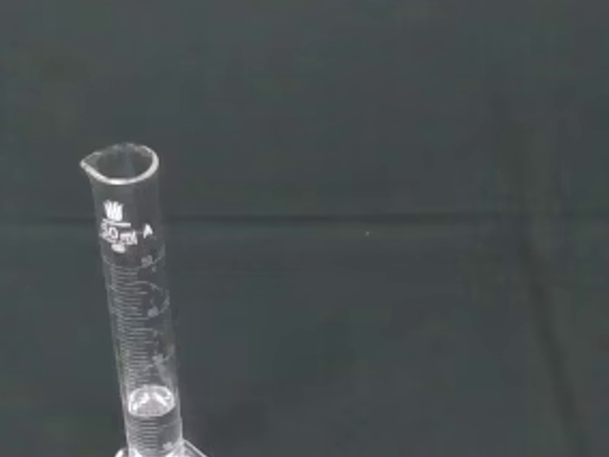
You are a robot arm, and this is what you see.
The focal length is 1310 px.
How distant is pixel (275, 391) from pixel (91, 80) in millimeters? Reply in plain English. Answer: Pixel (91, 80) and pixel (275, 391) sit about 334mm from each other.
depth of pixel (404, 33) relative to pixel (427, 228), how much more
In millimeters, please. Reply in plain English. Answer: Pixel (404, 33) sits deeper in the scene than pixel (427, 228), by 182mm.
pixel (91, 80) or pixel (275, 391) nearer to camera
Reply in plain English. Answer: Between pixel (91, 80) and pixel (275, 391), the one that comes first in depth is pixel (275, 391).
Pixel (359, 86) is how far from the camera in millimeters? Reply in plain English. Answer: Pixel (359, 86) lies at roughly 924mm from the camera.
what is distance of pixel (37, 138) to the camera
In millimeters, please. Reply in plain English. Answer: From the viewpoint of this photo, pixel (37, 138) is 872mm away.
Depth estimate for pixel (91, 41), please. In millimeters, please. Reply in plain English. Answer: In this image, the depth of pixel (91, 41) is roughly 970mm.
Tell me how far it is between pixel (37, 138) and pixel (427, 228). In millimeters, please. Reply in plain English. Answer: Pixel (427, 228) lies at a distance from pixel (37, 138) of about 269mm.
